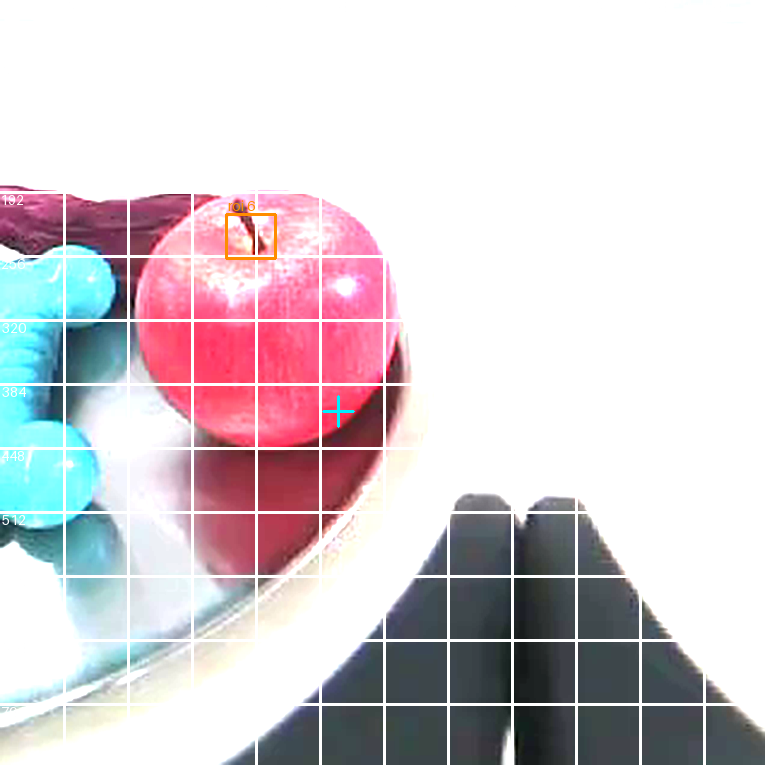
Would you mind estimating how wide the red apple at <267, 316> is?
Approximately 8 cm.
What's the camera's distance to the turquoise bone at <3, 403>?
Somewhere near 38 cm.
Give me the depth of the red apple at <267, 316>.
Its depth is about 35 cm.
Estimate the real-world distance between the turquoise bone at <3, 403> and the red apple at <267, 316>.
Close to 10 cm.
